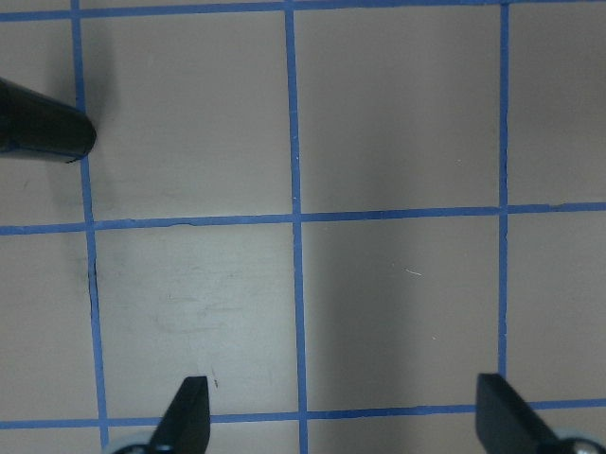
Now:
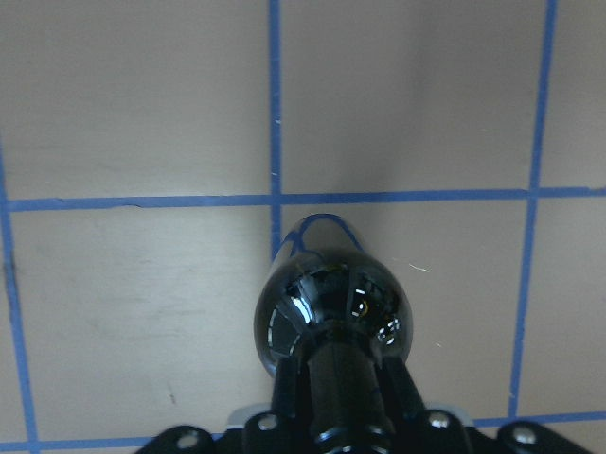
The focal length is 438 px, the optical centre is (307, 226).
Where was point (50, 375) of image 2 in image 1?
[119, 361]
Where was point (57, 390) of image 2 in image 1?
[123, 374]
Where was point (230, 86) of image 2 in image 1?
[261, 133]
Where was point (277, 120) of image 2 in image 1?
[297, 157]
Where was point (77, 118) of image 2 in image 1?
[148, 159]
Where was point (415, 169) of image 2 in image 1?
[406, 192]
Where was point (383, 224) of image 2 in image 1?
[382, 236]
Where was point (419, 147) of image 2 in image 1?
[409, 174]
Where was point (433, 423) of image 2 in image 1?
on the gripper
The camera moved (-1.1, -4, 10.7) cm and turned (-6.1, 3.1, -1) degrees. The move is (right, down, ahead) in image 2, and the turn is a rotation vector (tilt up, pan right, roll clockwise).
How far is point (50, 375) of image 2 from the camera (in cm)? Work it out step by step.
Match in image 1: (119, 361)
Lens distortion: small
With the camera's turn undone = (119, 361) rotated by (6.1, -3.1, 1) degrees = (94, 311)
Disparity in y = 311 − 375 = -64 px
Pixels from centre = 311 − 226 = 85 px
Depth = (focal length × move down − pixels from centre × move ahead) / disparity = (438 × (-4) − 85 × 10.7) / (-64) = (-1752 − 909.5) / (-64) = -2661.5 / (-64) = 41.6 cm
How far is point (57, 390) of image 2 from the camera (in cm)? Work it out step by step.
Match in image 1: (123, 374)
Lens distortion: small
With the camera's turn undone = (123, 374) rotated by (6.1, -3.1, 1) degrees = (98, 323)
Disparity in y = 323 − 390 = -67 px
Pixels from centre = 323 − 226 = 97 px
Depth = (focal length × move down − pixels from centre × move ahead) / disparity = (438 × (-4) − 97 × 10.7) / (-67) = (-1752 − 1037.9) / (-67) = -2789.9 / (-67) = 41.6 cm
